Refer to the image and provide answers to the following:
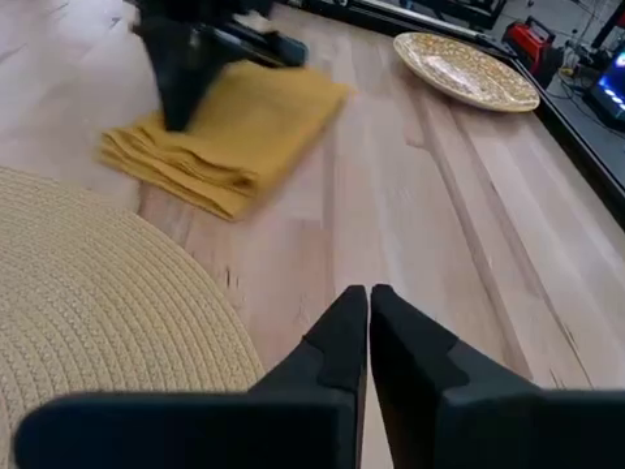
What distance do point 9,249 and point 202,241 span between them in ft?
0.314

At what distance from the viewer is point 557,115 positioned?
0.537m

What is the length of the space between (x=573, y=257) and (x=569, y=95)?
3339mm

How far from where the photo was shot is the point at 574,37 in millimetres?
3339

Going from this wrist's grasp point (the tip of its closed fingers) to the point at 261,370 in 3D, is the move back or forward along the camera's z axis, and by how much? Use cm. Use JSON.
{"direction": "forward", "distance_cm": 9.7}

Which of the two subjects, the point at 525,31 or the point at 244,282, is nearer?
the point at 244,282

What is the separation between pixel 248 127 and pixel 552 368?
0.285m

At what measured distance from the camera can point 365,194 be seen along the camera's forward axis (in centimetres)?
33.5

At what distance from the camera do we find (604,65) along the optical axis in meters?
2.978

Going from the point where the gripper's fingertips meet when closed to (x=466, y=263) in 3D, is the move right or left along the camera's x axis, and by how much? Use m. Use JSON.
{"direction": "right", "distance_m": 0.100}

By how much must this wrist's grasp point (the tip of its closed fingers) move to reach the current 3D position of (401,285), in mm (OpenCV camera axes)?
(44, 16, 166)

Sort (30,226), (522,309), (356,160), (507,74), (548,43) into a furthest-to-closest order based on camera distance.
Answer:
(548,43) → (507,74) → (356,160) → (522,309) → (30,226)

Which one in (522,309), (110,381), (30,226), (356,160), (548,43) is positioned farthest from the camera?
(548,43)

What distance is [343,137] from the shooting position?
38.7 cm

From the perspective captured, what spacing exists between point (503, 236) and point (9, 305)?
0.335 m

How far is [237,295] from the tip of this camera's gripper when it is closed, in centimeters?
14.0

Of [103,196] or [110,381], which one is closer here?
[110,381]

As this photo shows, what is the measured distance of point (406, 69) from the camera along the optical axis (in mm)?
548

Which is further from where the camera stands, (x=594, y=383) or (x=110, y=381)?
(x=594, y=383)

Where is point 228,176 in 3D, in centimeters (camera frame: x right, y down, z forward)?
(-5.9, -4.1, 29.9)

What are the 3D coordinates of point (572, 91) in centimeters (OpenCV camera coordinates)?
(197.7, -108.5, 308.7)

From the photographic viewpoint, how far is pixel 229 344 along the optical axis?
21.1 cm

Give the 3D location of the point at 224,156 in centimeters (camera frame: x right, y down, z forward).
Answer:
(-6.5, -5.7, 31.3)

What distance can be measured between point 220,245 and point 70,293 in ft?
0.272

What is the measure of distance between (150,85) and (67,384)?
0.880ft

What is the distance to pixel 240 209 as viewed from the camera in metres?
0.285

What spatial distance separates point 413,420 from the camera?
68 millimetres
